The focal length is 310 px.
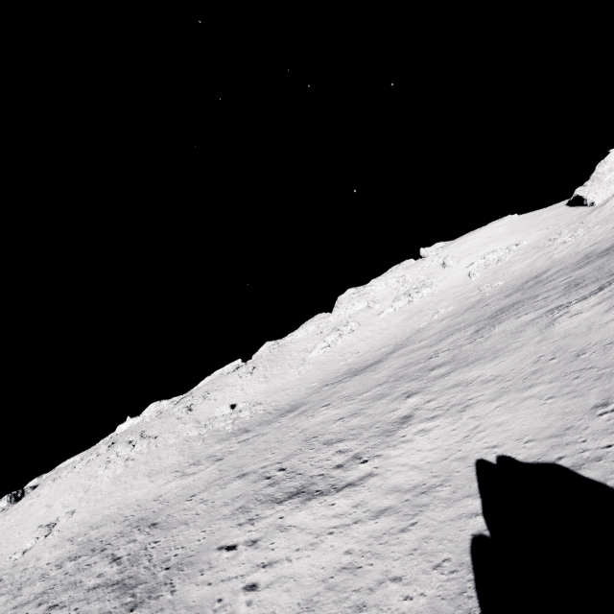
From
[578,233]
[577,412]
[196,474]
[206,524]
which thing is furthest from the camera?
[578,233]

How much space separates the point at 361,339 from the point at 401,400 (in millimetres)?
32530

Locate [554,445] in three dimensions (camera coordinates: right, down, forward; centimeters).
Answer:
(892, 501, 1109)

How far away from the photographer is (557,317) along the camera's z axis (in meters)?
20.2

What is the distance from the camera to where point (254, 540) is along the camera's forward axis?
14586 millimetres

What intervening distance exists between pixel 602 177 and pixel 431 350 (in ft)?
174

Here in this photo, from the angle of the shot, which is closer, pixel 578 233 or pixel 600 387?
pixel 600 387

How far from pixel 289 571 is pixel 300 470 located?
7530 mm

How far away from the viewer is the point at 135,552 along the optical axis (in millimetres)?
18516

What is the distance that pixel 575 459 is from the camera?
1003 centimetres

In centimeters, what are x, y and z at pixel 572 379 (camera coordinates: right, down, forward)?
(1192, 326, 1380)

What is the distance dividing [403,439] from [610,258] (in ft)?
81.2

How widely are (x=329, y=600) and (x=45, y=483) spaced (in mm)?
58075

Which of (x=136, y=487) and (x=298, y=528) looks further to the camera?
(x=136, y=487)

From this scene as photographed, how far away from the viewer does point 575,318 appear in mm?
18547

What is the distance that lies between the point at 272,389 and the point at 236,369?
18.1 meters

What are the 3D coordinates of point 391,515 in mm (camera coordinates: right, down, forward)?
(3377, 8300, 12211)

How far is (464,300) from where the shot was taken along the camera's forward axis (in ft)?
153

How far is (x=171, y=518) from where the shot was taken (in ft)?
68.8

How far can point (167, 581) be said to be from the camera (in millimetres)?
14320

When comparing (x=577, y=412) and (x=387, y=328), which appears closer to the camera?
(x=577, y=412)

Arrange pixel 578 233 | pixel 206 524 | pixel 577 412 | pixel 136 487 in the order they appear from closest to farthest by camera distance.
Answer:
1. pixel 577 412
2. pixel 206 524
3. pixel 136 487
4. pixel 578 233

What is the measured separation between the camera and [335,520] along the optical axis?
44.1 ft
